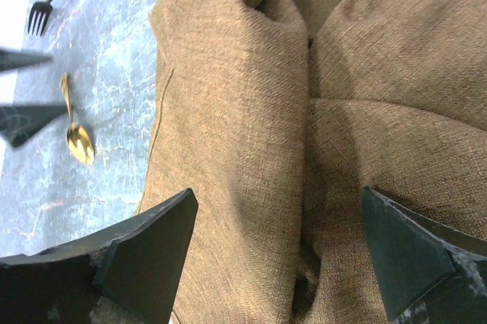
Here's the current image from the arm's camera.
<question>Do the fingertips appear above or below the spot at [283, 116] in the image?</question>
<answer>below</answer>
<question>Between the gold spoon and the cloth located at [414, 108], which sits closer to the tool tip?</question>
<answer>the cloth</answer>
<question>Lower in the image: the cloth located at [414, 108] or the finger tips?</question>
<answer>the finger tips</answer>
